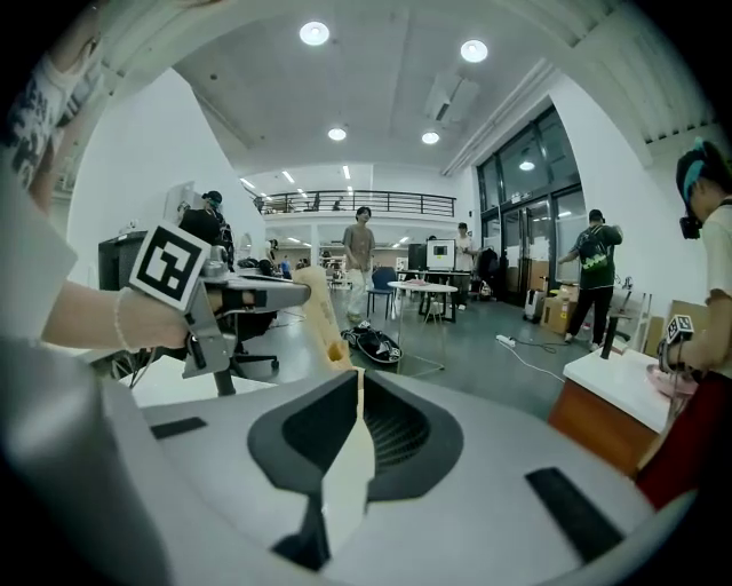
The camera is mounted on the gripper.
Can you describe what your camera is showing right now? A fisheye view of a large indoor workspace with several people, tables and boxes, with a pale, flat, slender object between my dark gripper jaws in front.
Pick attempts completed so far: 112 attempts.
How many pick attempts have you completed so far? 112 attempts
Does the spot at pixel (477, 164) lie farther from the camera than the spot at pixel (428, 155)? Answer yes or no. No.
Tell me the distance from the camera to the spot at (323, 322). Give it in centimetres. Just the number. 24
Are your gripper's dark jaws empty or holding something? Holding something
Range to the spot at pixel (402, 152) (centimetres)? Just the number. 500
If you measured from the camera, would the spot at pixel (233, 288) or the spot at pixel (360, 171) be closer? spot at pixel (233, 288)
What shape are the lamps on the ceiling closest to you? Round
